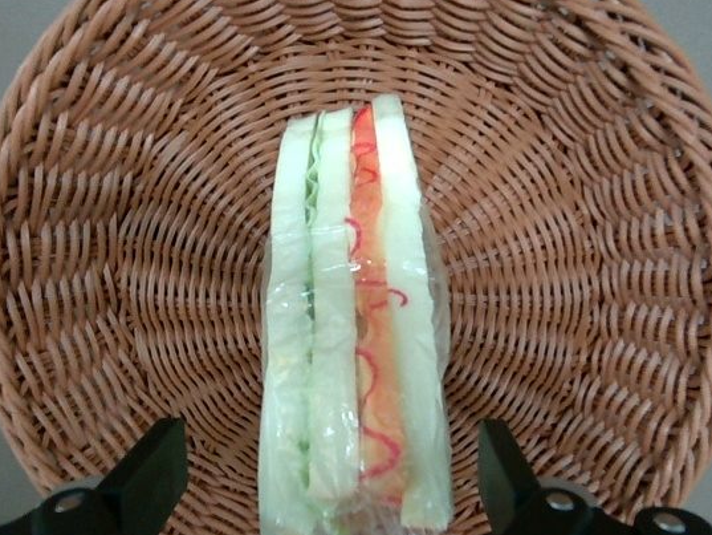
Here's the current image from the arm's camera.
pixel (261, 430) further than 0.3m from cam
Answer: No
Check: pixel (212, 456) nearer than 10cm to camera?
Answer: No
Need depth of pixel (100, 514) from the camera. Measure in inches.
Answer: 4.1in
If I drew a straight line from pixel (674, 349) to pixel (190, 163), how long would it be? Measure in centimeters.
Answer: 21.2cm
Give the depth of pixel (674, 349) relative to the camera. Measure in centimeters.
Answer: 19.2cm
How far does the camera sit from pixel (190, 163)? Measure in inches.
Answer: 8.9in
